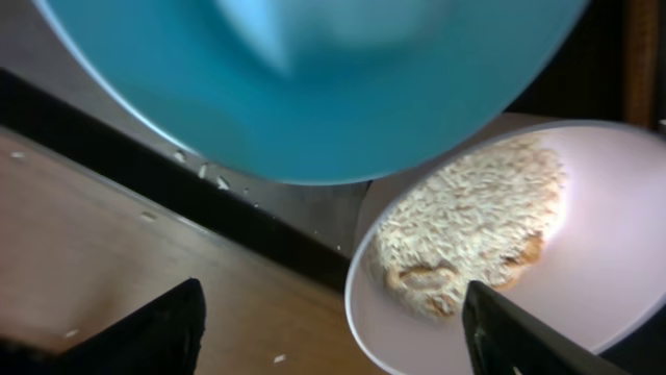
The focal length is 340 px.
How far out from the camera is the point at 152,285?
0.548 ft

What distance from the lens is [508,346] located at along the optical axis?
7.2cm

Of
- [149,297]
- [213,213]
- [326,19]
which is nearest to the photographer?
[326,19]

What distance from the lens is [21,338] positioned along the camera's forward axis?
0.177m

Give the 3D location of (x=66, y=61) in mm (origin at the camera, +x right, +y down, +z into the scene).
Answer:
(-90, -42, 114)

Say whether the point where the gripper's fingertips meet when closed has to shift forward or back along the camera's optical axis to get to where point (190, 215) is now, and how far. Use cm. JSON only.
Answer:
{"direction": "forward", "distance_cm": 3.7}

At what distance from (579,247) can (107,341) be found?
0.166 meters

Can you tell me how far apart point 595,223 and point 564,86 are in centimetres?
5.6

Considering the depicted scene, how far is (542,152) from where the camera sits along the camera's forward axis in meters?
0.136

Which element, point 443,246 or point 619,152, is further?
point 443,246

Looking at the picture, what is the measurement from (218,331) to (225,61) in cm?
14.4

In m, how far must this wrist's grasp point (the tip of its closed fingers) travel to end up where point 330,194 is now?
0.060

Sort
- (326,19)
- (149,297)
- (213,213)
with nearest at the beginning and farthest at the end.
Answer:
(326,19)
(213,213)
(149,297)

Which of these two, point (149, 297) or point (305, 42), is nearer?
point (305, 42)

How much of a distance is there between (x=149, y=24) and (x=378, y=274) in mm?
127

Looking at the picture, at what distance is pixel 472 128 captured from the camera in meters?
0.100

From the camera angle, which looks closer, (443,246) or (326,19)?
(326,19)

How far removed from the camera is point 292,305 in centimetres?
18.0

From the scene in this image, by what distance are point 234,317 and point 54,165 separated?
109 millimetres

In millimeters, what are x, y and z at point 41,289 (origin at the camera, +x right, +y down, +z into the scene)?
(-141, 50, 163)

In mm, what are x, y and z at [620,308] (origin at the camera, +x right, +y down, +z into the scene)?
(114, 48, 131)

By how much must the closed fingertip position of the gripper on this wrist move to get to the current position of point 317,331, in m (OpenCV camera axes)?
(-0.007, 0.048, 0.096)

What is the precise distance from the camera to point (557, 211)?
0.147m

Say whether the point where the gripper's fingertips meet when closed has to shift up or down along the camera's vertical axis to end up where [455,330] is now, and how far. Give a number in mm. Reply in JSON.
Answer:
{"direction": "down", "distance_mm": 36}

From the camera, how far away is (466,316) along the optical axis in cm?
9.4

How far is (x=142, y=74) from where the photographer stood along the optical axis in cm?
8.8

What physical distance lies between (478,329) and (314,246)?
0.278 feet
